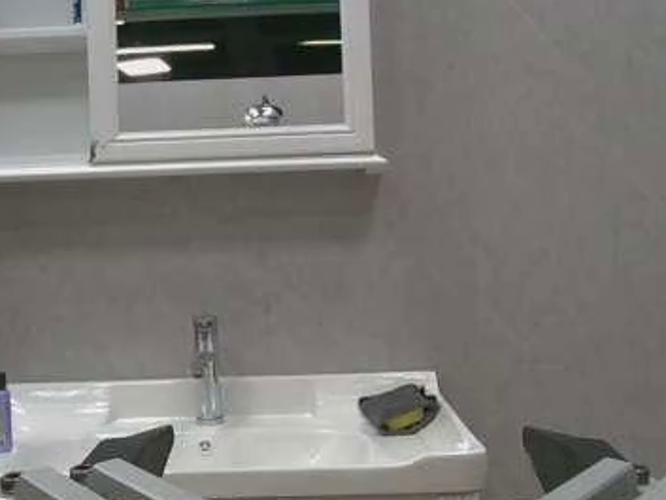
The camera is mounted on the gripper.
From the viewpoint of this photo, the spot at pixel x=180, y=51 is 1.245 metres away.
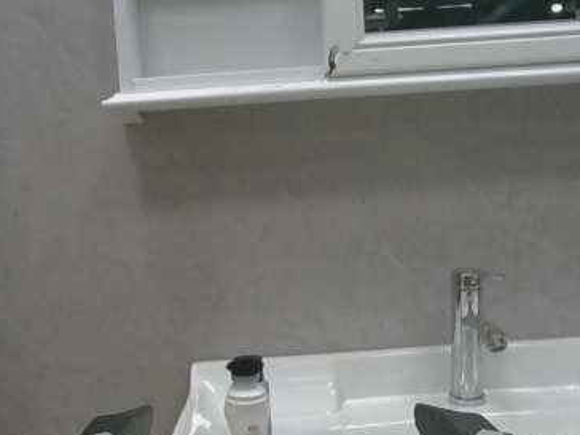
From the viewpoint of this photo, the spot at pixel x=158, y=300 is 0.917 metres away.
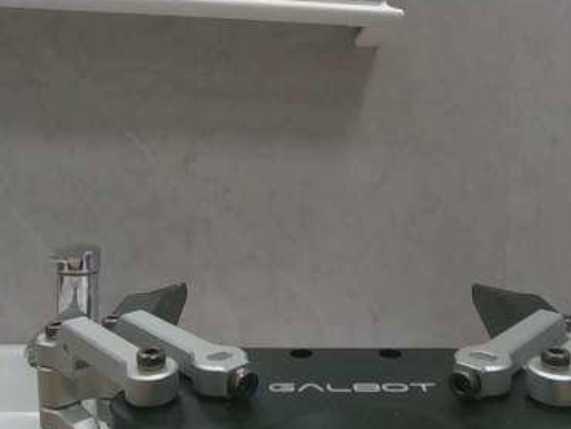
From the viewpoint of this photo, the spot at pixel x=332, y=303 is 0.712 metres away.
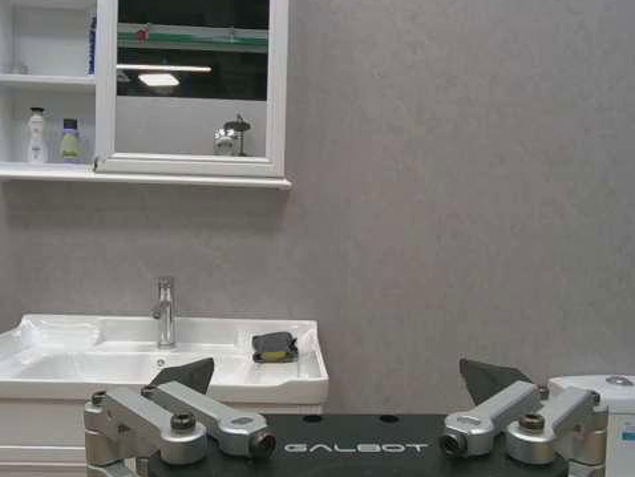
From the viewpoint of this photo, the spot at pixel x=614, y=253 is 1.471 metres away.
